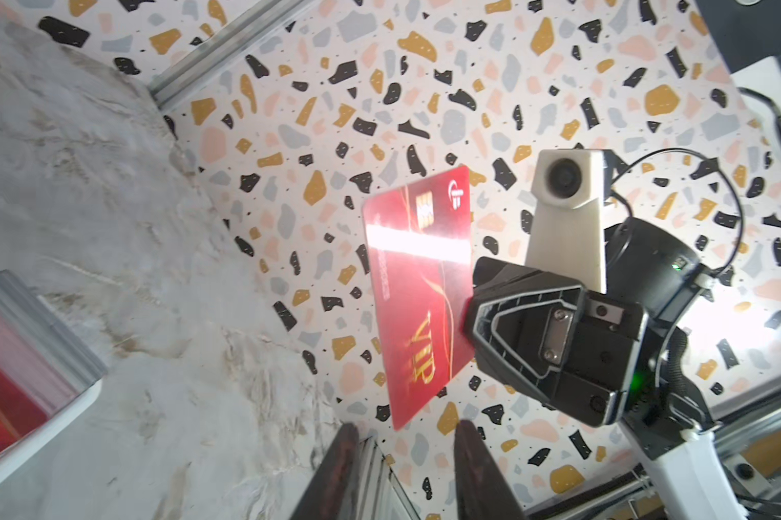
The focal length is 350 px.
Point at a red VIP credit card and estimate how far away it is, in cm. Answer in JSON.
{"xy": [418, 218], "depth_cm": 12.3}
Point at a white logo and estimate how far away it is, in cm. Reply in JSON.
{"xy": [455, 192], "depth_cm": 13.6}
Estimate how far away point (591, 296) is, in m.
0.204
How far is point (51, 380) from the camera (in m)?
0.209
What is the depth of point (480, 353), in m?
0.167
